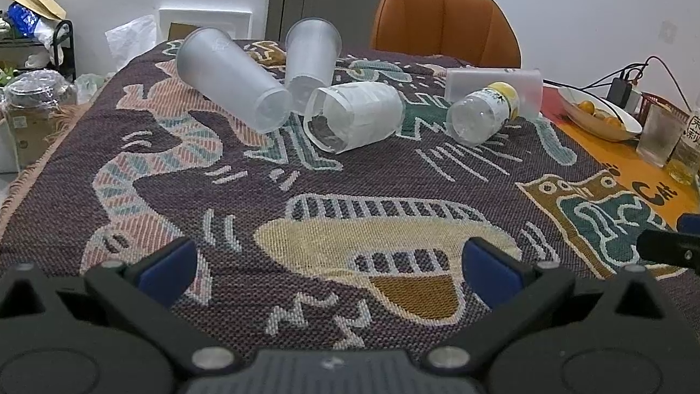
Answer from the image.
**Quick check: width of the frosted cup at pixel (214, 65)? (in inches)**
2.6

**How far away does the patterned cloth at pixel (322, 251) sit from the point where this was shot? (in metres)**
0.295

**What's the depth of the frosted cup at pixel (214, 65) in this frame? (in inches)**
17.5

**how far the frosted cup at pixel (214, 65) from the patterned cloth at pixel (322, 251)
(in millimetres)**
260

